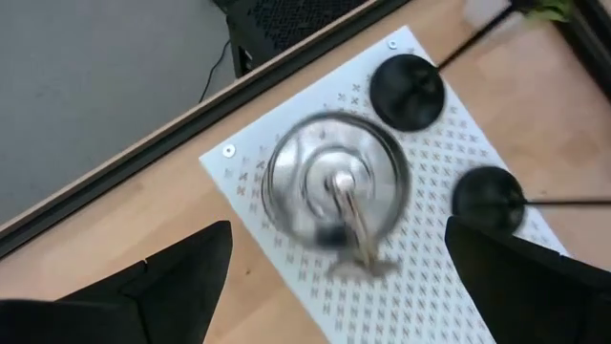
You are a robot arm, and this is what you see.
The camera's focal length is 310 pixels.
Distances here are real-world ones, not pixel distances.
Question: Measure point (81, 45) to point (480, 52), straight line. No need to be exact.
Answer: 138 cm

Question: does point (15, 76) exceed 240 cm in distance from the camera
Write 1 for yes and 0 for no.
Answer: 0

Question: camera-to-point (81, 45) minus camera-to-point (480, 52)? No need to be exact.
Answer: 73 cm behind.

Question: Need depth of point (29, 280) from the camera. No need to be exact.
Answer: Estimated at 32 cm.

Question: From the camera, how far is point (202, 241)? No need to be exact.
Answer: About 9 cm.

